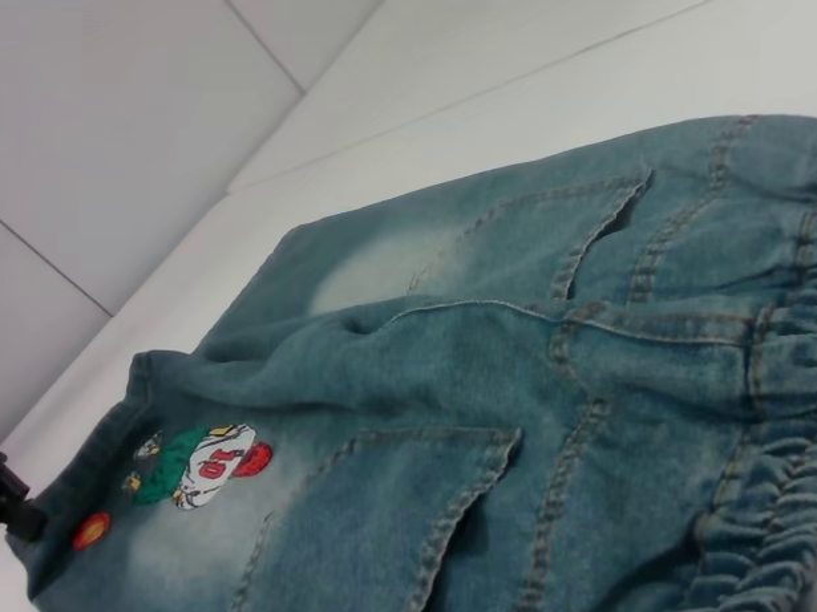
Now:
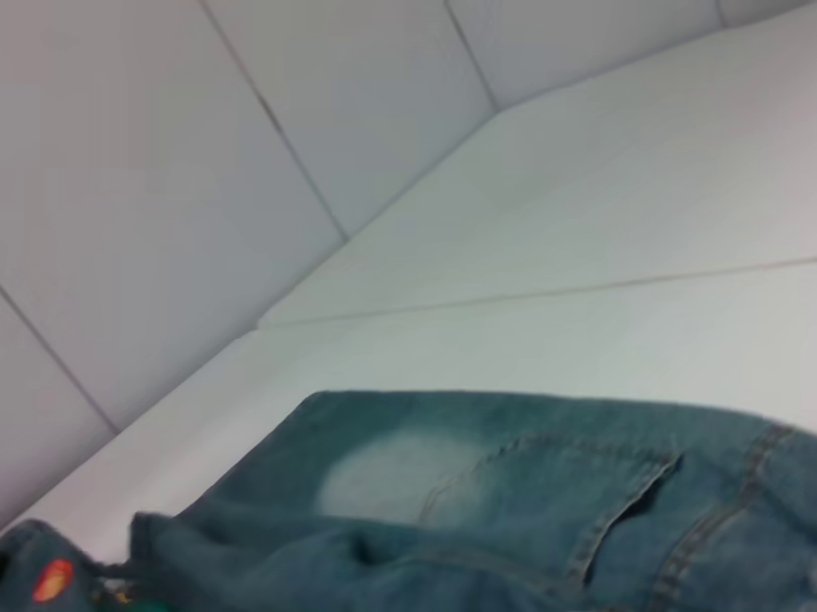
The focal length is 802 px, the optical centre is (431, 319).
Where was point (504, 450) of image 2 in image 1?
[480, 222]
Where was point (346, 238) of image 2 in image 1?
[303, 91]
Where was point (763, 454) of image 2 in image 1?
[728, 145]
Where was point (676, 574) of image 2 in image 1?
[652, 262]
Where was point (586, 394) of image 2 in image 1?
[555, 155]
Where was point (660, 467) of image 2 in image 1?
[632, 188]
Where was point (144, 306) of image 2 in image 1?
[109, 185]
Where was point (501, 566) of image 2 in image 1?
[485, 297]
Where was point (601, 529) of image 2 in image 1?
[578, 251]
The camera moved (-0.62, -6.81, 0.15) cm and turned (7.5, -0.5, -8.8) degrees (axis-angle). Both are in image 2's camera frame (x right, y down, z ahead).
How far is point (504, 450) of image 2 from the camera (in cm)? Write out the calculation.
In image 1: (480, 222)
Lens distortion: small
Without the rotation = (480, 222) rotated by (-7.5, 0.5, 8.8) degrees = (493, 336)
Disparity in y = 336 - 450 = -114 px
Pixels from centre = 336 - 319 = 17 px
Depth = (focal length * move down - pixels from centre * move ahead) / disparity = (802 * (-6.81) - 17 * 0.15) / (-114) = (-5461.62 - 2.55) / (-114) = -5464.17 / (-114) = 47.9 cm
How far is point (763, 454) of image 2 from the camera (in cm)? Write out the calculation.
In image 1: (728, 145)
Lens distortion: small
Without the rotation = (728, 145) rotated by (-7.5, 0.5, 8.8) degrees = (746, 299)
Disparity in y = 299 - 454 = -155 px
Pixels from centre = 299 - 319 = -20 px
Depth = (focal length * move down - pixels from centre * move ahead) / disparity = (802 * (-6.81) - (-20) * 0.15) / (-155) = (-5461.62 - (-3)) / (-155) = -5458.62 / (-155) = 35.2 cm
